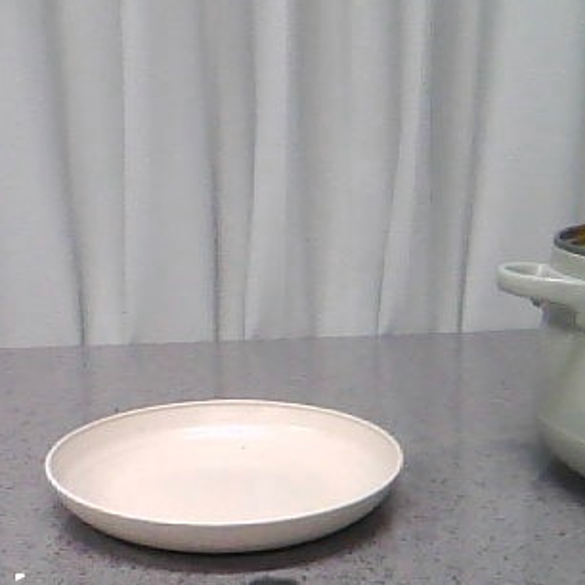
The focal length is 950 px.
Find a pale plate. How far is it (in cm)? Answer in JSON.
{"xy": [218, 476], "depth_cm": 55.2}
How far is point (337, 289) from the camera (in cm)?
92.9
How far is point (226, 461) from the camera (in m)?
0.571
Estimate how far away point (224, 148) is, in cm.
88.8
